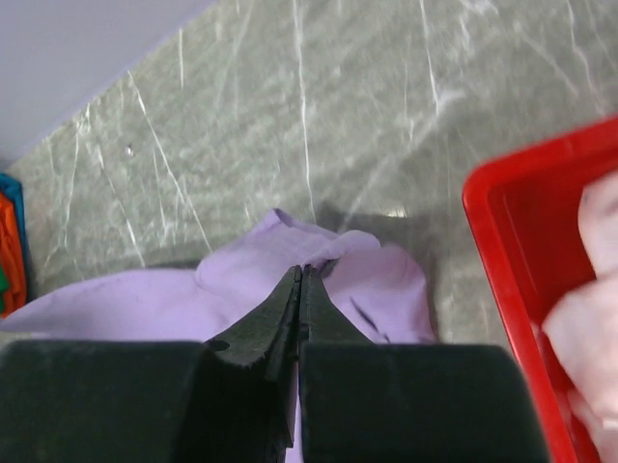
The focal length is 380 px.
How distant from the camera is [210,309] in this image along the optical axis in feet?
1.32

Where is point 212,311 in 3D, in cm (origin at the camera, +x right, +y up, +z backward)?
(-11.0, -8.6, -40.0)

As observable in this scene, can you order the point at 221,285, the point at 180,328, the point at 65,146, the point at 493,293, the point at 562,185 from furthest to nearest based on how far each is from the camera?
the point at 65,146
the point at 180,328
the point at 221,285
the point at 562,185
the point at 493,293

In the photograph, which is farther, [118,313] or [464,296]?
[118,313]

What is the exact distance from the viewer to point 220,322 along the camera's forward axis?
39.6 cm

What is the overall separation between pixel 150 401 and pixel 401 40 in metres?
0.33

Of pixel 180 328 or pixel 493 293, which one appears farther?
pixel 180 328

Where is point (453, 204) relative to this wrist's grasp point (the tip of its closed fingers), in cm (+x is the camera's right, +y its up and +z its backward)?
(11.2, 3.8, -14.7)

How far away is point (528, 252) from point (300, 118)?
0.22 metres

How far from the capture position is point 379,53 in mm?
313

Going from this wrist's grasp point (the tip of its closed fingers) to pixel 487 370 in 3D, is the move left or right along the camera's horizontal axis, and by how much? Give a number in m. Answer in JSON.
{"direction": "right", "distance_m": 0.020}

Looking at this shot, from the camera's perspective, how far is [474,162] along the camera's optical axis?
28.7 cm

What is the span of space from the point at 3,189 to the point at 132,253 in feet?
0.91

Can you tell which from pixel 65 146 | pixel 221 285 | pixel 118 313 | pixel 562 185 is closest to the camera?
pixel 562 185

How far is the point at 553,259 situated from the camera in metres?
0.26

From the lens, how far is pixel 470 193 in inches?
8.51

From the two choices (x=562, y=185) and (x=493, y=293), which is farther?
(x=562, y=185)

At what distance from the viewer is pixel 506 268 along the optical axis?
211mm

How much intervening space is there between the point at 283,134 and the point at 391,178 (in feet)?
0.38

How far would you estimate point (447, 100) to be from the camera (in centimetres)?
29.2

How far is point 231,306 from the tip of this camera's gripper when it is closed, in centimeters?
25.0

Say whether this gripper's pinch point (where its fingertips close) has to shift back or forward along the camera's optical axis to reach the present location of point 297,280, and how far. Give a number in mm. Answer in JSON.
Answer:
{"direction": "back", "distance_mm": 22}

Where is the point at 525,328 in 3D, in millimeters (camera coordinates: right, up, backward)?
(116, -55, -209)

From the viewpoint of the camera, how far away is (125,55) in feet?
1.42

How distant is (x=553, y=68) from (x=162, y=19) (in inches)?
14.55

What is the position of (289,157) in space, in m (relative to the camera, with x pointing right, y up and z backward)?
(-0.026, 0.068, -0.359)

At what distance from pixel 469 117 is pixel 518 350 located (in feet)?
0.56
